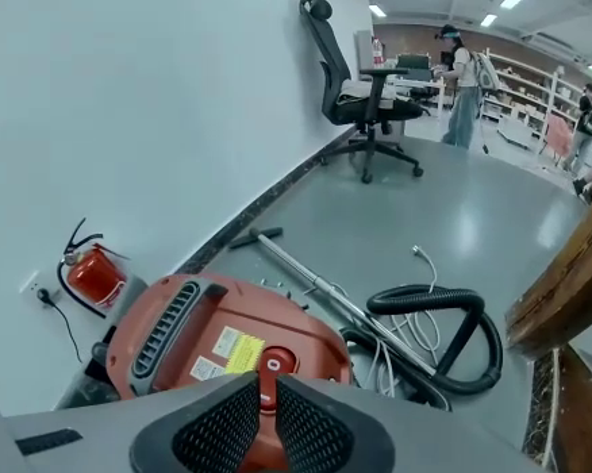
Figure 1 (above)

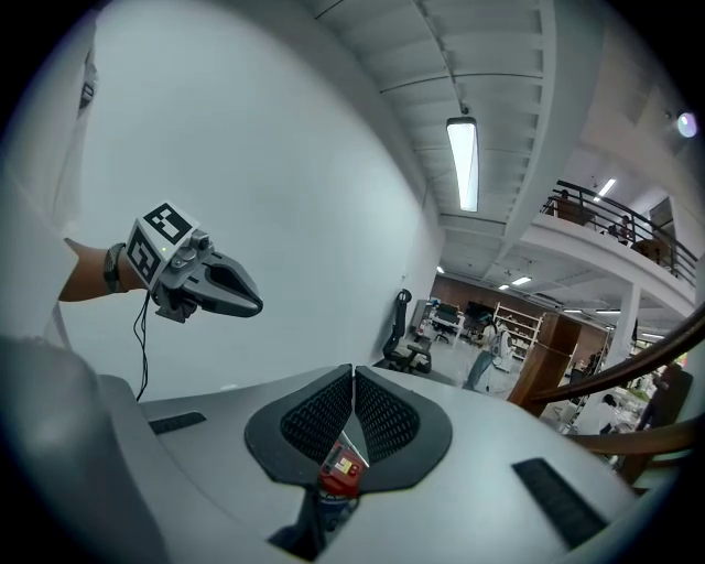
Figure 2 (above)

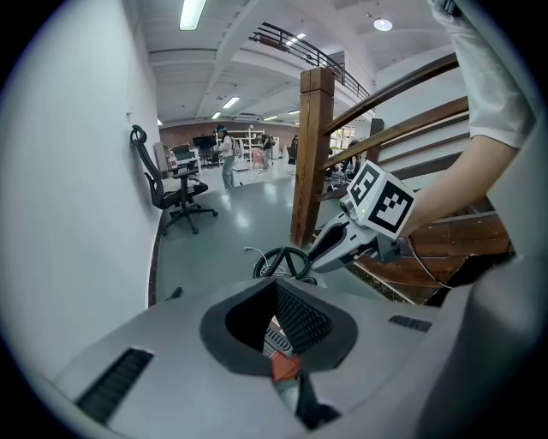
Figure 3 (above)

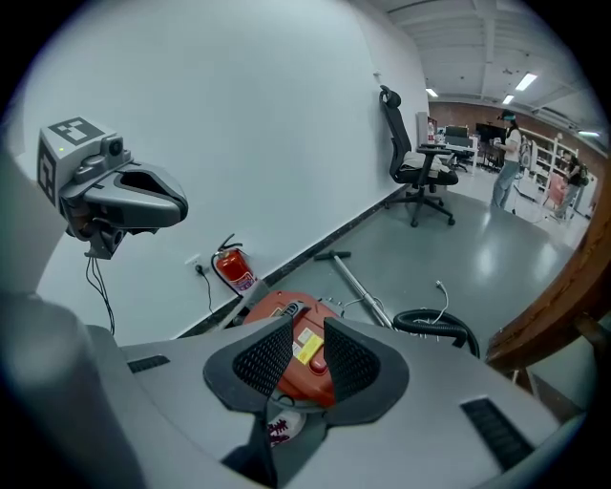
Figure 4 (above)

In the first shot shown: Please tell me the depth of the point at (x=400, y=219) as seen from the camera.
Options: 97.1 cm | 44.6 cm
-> 97.1 cm
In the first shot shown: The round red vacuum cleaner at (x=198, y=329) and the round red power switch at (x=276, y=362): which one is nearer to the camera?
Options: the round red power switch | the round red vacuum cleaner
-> the round red power switch
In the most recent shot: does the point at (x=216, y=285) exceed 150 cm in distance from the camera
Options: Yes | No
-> No
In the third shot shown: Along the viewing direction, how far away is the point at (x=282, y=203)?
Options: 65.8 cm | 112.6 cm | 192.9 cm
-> 192.9 cm
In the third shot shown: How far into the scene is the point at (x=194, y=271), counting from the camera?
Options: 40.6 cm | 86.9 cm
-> 86.9 cm
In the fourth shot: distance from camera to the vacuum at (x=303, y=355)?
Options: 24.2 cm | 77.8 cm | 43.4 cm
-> 24.2 cm
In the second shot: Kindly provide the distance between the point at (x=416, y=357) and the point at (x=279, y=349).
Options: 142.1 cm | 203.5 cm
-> 142.1 cm
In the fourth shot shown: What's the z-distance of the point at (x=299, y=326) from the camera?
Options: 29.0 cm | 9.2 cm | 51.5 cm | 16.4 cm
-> 29.0 cm
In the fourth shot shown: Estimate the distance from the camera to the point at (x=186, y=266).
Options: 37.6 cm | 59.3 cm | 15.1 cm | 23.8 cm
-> 59.3 cm
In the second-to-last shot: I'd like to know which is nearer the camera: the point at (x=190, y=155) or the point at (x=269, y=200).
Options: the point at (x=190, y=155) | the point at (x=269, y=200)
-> the point at (x=269, y=200)
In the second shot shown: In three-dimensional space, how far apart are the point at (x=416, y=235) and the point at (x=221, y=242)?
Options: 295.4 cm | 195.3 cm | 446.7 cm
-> 195.3 cm
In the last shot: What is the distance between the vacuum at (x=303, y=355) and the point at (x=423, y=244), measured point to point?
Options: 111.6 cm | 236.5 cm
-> 111.6 cm
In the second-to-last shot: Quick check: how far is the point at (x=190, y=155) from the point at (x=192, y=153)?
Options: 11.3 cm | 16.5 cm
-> 11.3 cm
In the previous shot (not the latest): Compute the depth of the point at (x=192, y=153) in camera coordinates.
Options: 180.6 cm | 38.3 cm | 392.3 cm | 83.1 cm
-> 392.3 cm
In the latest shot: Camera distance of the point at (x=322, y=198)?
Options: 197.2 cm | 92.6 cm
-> 92.6 cm
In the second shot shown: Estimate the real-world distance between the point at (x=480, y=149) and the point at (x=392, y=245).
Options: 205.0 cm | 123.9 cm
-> 123.9 cm
